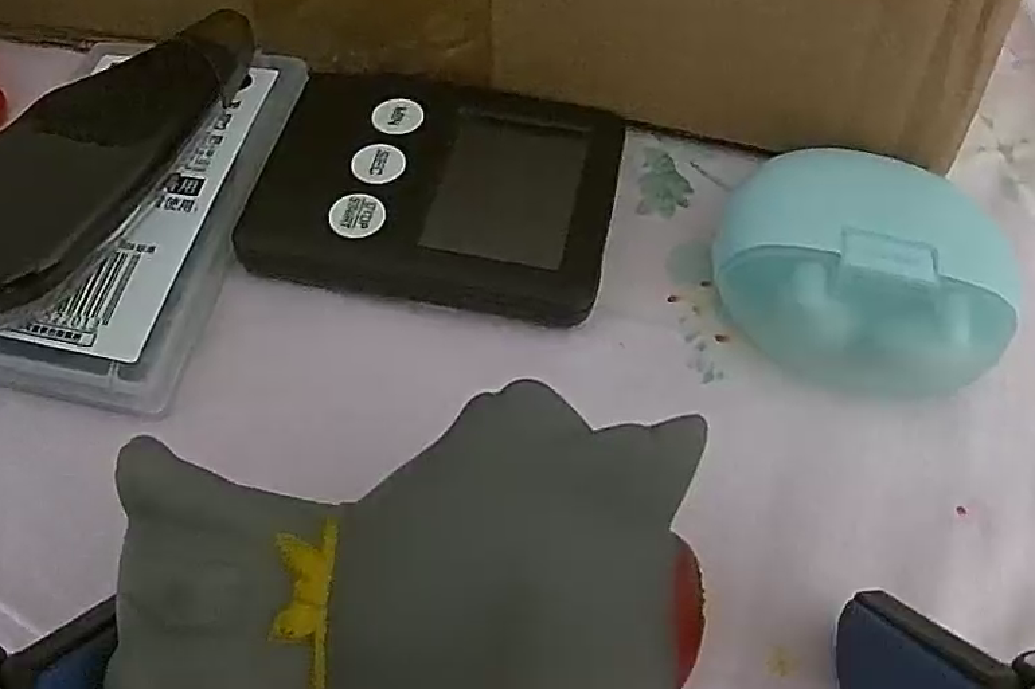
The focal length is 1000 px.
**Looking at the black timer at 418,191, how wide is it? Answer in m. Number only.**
0.068

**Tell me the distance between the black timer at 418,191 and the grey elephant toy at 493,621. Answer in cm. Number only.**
10.3

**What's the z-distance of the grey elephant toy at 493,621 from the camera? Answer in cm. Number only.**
10.7

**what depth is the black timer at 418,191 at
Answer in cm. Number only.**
18.8

